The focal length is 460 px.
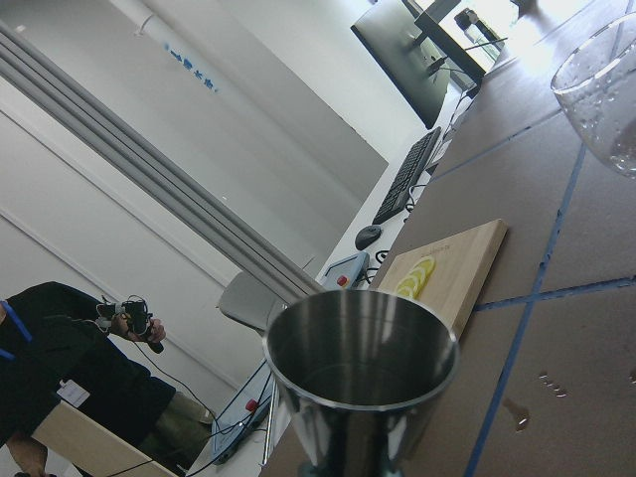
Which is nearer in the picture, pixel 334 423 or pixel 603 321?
pixel 334 423

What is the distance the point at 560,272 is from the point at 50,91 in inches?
28.68

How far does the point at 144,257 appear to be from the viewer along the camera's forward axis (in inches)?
101.09

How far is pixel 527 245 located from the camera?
1.847 feet

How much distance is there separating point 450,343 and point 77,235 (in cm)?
263.0

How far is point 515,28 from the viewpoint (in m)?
1.343

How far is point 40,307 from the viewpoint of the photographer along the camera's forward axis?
159.8cm

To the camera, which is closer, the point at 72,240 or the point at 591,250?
the point at 591,250

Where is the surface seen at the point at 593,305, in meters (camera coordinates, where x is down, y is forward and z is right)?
(0.059, 0.419, 0.250)

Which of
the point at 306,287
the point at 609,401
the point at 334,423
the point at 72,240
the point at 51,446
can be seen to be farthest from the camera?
the point at 72,240

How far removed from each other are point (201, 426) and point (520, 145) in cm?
138.9

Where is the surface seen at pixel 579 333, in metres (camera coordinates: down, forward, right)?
(0.082, 0.411, 0.233)

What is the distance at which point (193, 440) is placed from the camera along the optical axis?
158.0cm

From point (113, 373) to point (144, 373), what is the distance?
11.5 cm

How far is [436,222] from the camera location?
2.739 feet

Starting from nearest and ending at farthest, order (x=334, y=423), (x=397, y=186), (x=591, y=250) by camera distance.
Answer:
1. (x=334, y=423)
2. (x=591, y=250)
3. (x=397, y=186)

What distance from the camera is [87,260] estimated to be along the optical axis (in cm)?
243.7

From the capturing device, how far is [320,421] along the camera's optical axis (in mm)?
162

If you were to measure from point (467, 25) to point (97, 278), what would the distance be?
6.886 feet

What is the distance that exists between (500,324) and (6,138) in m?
2.719

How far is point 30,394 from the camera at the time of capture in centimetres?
109.4

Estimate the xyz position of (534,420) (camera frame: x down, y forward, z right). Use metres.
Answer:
(0.151, 0.386, 0.181)

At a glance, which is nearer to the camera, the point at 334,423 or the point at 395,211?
the point at 334,423
